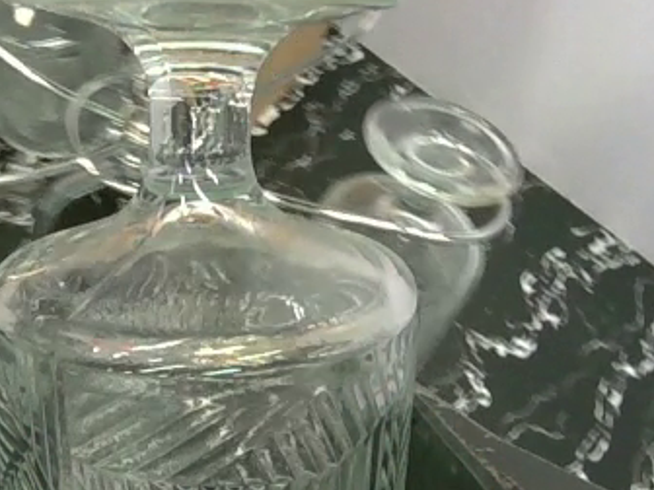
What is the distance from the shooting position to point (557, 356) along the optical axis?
0.705 m

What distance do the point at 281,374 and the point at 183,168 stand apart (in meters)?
0.032

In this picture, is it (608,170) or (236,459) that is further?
(608,170)

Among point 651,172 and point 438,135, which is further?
point 651,172

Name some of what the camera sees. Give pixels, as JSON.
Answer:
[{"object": "glass", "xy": [201, 487]}]

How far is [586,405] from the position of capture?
68.4 centimetres

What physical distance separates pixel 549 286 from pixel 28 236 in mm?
480

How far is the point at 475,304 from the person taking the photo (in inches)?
27.99

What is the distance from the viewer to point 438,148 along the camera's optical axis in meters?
0.282

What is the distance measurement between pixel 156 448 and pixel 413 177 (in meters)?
0.187

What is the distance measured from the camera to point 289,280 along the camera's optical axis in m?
0.105

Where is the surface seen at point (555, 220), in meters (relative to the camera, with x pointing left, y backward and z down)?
(-0.228, -0.813, -0.023)

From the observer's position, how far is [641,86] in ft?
2.430

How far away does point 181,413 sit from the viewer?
0.312 ft

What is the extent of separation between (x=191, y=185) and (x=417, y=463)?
2.29 inches

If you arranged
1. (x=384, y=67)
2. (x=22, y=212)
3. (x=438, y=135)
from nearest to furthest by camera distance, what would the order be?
(x=438, y=135), (x=22, y=212), (x=384, y=67)

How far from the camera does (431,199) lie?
11.03 inches

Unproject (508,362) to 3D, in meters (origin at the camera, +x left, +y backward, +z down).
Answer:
(-0.156, -0.684, 0.103)
